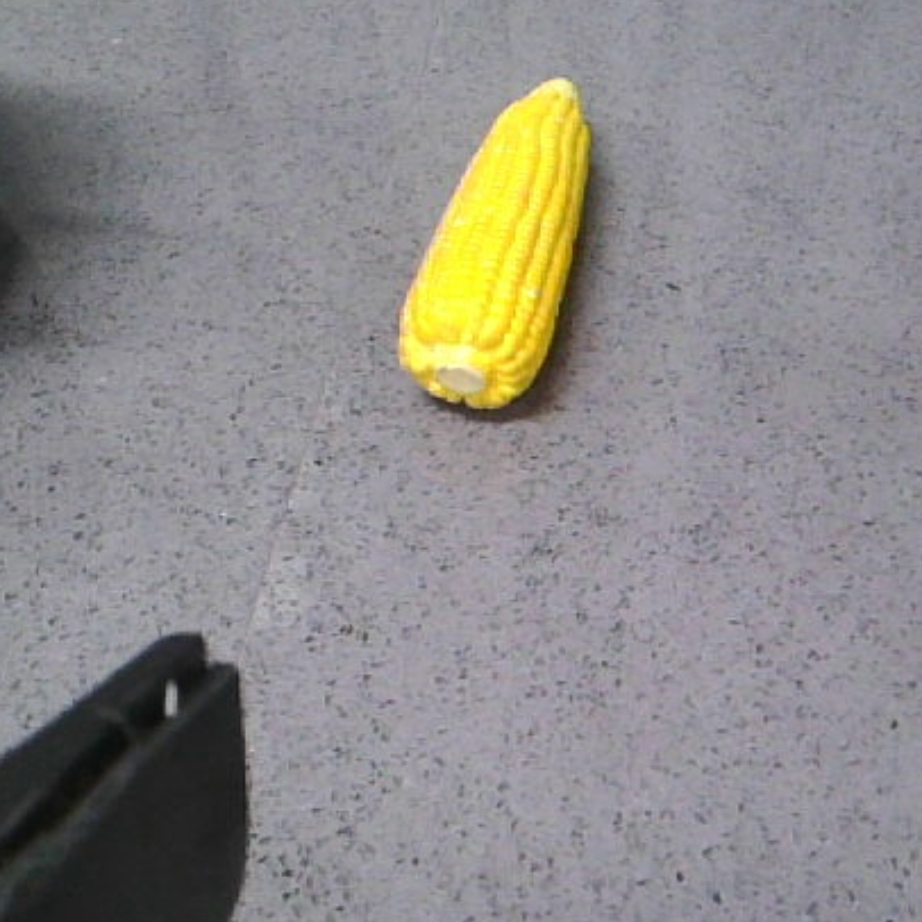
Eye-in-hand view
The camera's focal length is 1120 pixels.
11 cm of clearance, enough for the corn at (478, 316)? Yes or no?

yes

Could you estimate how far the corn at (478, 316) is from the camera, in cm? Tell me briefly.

Along the camera's viewing axis, the corn at (478, 316) is 36.1 cm out.

